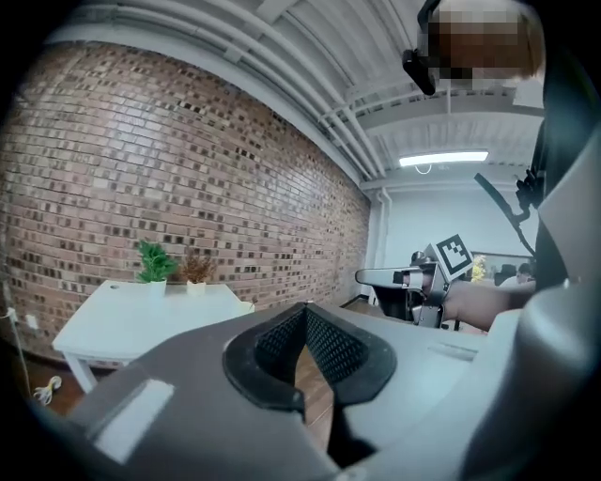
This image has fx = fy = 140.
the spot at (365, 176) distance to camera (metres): 2.62
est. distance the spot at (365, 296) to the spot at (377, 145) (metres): 3.04
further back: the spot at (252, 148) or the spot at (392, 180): spot at (392, 180)
